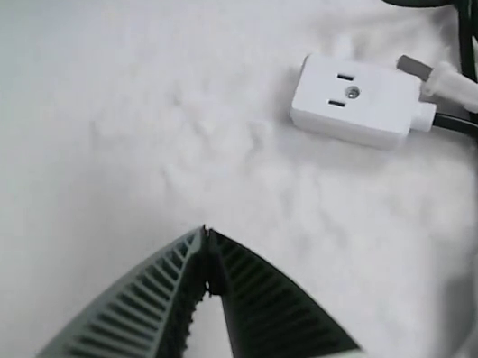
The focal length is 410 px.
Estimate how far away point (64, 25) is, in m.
0.26
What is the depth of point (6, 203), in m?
0.23
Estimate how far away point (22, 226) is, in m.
0.22
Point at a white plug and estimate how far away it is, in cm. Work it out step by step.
Location: (366, 105)
Edge pixels: (296, 89), (432, 119)
Size in pixels = sqrt((432 - 296)^2 + (119 - 89)^2) = 139 px
Real size ≈ 5.6 cm
Distance from the camera = focal length * real size / size in pixels = 410 * 5.6 / 139 = 16.5 cm
